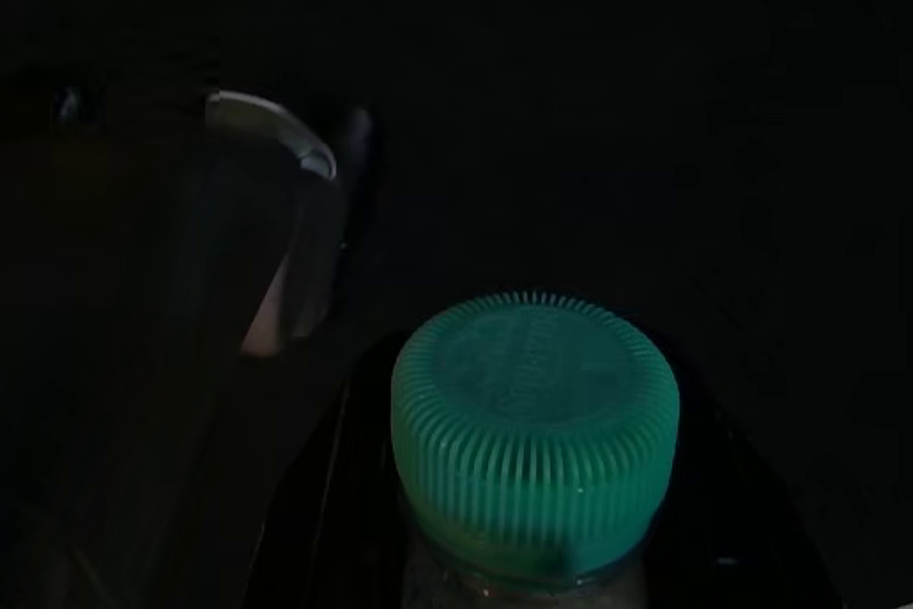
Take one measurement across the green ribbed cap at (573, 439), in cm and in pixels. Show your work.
Real span: about 2.6 cm
Edge pixels: (393, 439), (675, 439)
Span in pixels = 675 - 393 = 282 px
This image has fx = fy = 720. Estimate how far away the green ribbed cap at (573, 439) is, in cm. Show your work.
Depth = focal length * real span / span in pixels = 720 * 2.6 / 282 = 6.6 cm
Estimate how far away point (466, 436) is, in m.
0.063
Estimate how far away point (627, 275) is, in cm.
58.5
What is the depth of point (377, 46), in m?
0.550
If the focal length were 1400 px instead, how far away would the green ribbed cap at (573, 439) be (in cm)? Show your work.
Depth = focal length * real span / span in pixels = 1400 * 2.6 / 282 = 12.9 cm
